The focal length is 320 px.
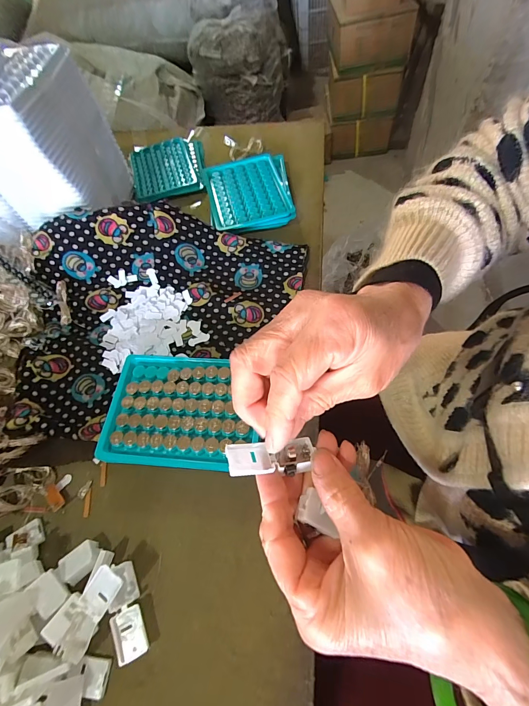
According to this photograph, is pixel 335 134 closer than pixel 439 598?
No

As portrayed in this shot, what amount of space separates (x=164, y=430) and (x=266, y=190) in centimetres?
32.0

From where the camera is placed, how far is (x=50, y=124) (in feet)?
1.030

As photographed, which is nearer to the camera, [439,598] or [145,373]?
[439,598]

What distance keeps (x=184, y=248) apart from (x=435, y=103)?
128.0 centimetres

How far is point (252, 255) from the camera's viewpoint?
0.365m

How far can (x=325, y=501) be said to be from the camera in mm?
179

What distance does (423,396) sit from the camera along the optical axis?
1.252ft

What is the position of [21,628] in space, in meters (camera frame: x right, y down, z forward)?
(-0.159, 0.180, 0.212)

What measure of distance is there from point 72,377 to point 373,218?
1.480 m

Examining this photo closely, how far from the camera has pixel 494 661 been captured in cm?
13.6

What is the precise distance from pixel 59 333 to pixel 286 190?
1.050 ft

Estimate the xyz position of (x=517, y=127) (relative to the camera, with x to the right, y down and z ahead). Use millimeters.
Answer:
(188, -168, 242)

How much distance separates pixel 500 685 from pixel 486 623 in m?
0.026

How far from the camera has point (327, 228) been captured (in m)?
1.396

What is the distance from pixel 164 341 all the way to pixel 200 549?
0.615ft

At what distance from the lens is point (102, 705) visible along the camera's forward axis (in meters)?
0.208

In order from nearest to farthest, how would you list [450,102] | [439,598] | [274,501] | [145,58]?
[439,598] < [274,501] < [450,102] < [145,58]

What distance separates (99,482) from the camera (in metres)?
0.273

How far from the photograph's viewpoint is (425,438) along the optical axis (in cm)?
33.4

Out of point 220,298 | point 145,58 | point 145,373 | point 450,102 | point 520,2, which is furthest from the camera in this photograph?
point 145,58

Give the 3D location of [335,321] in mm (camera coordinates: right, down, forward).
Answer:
(35, -16, 159)

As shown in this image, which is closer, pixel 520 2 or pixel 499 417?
pixel 499 417
